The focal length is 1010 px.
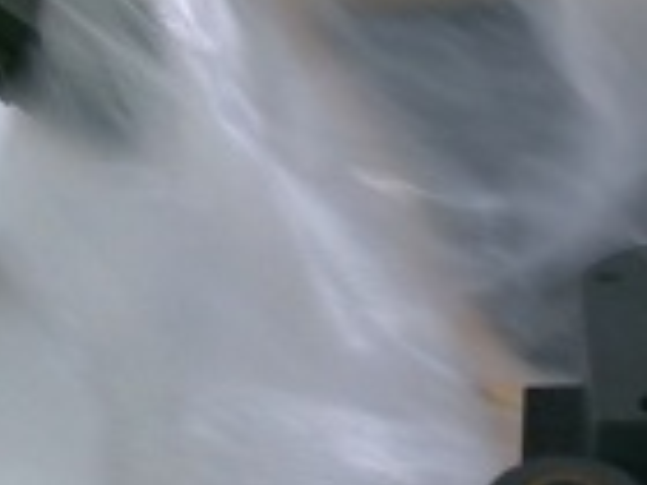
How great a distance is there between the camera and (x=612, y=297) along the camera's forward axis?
9.4 centimetres

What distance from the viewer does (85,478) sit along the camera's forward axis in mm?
233

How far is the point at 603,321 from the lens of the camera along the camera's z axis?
3.54 inches

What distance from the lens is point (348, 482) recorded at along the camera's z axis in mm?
189

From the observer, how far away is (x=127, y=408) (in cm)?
24.1
